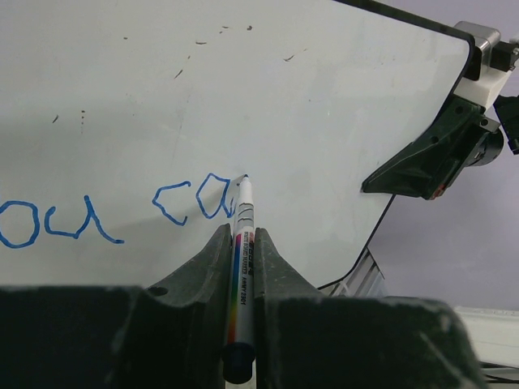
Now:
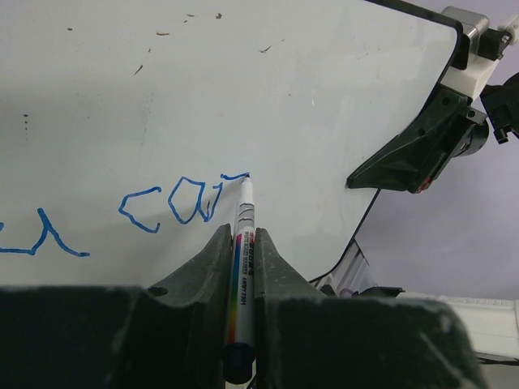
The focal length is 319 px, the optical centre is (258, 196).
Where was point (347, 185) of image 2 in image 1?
[362, 190]
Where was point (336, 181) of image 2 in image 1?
[351, 186]
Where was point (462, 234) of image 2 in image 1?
[480, 248]
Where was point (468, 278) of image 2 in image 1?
[487, 293]
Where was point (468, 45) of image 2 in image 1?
[480, 57]
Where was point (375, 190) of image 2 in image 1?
[390, 195]
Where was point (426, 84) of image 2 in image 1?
[440, 94]
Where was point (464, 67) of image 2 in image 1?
[476, 78]
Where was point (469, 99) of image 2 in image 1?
[482, 108]
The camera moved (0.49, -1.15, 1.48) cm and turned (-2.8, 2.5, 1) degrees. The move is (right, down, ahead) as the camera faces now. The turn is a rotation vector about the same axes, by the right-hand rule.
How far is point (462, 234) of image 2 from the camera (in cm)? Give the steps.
In image 1: (480, 248)
Lens distortion: small
With the camera's turn undone = (480, 248) rotated by (2.8, -2.5, -1) degrees = (459, 227)
Shift in y = 227 - 234 = -7 px, too small to triangulate
Depth ≈ 62.2 cm
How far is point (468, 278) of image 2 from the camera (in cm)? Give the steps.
In image 1: (487, 293)
Lens distortion: small
With the camera's turn undone = (487, 293) rotated by (2.8, -2.5, -1) degrees = (465, 270)
Shift in y = 270 - 278 = -8 px, too small to triangulate
Depth ≈ 64.7 cm
